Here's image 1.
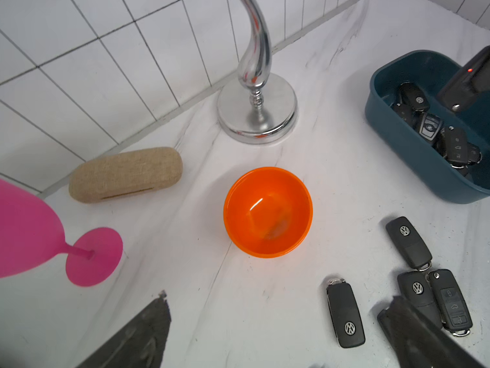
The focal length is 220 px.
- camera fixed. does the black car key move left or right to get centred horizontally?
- Left.
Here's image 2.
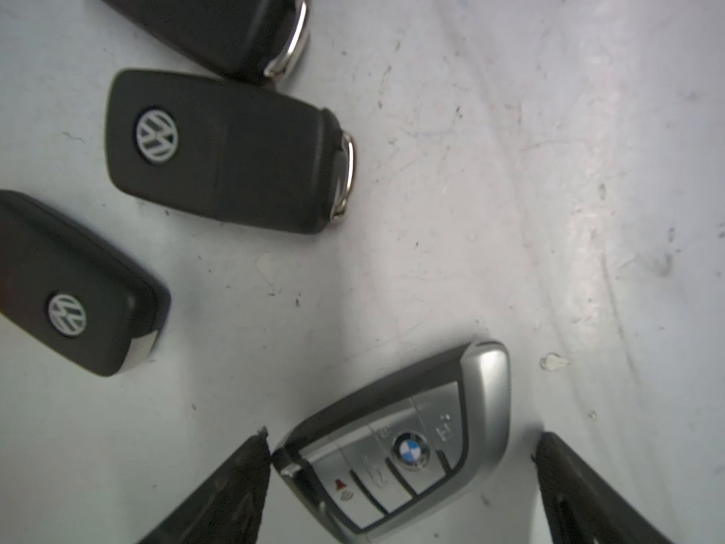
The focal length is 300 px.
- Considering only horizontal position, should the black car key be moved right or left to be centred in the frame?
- Right.
